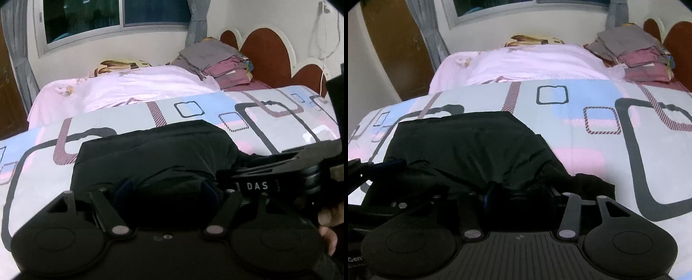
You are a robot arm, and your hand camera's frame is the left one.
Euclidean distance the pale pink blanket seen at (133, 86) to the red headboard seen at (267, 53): 130.7 cm
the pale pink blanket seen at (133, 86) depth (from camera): 54.9 cm
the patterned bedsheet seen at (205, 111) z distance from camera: 38.1 cm
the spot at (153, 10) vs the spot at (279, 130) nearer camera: the spot at (279, 130)
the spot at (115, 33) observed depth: 122.7 cm
